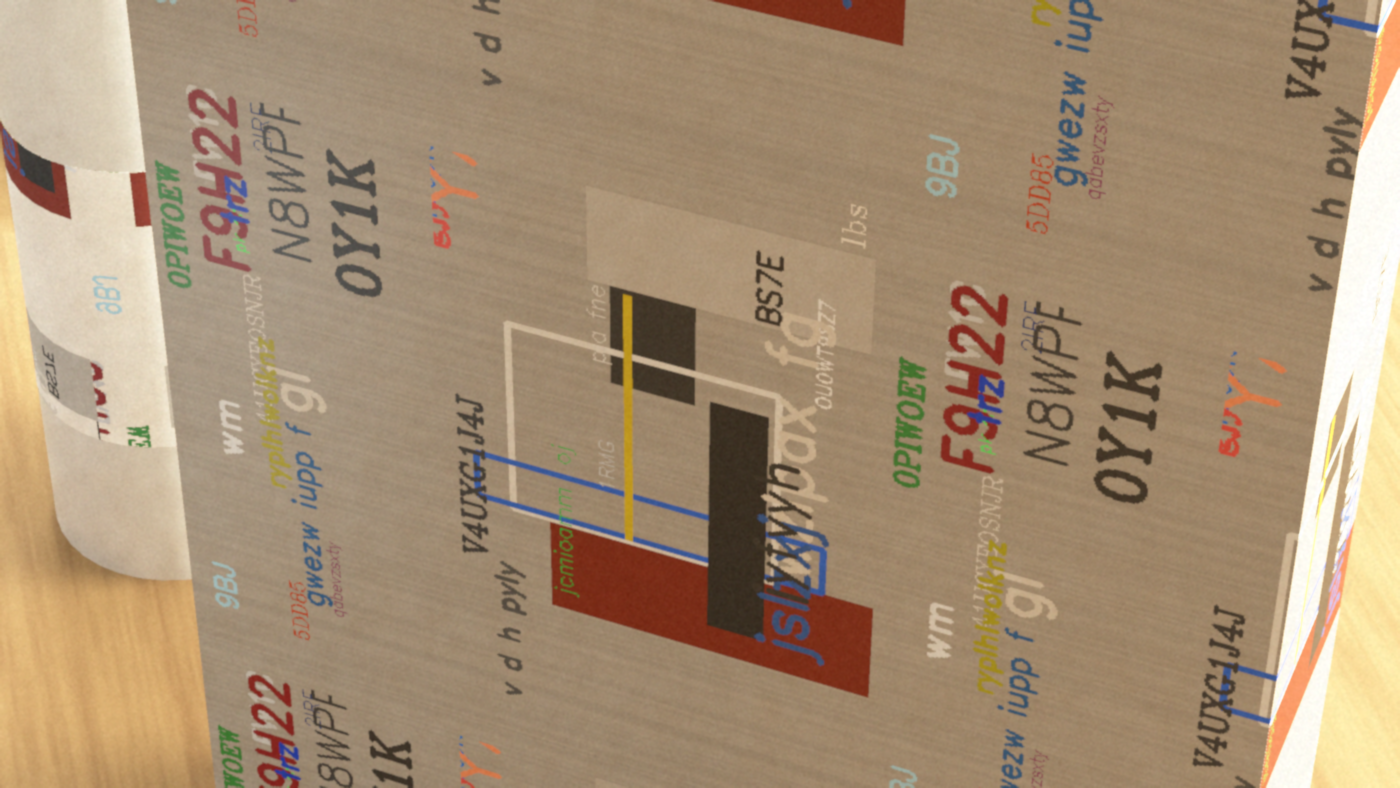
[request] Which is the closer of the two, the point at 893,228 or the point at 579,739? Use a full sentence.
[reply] Of the point at 893,228 and the point at 579,739, the camera is closer to the point at 893,228.
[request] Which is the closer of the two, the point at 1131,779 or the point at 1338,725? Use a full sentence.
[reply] Of the point at 1131,779 and the point at 1338,725, the camera is closer to the point at 1131,779.
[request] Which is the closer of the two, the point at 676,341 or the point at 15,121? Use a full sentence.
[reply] Of the point at 676,341 and the point at 15,121, the camera is closer to the point at 676,341.
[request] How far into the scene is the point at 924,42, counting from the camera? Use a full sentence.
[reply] The photo places the point at 924,42 at a depth of 523 mm.
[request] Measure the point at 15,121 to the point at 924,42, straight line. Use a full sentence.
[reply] The vector from the point at 15,121 to the point at 924,42 has a length of 276 mm.
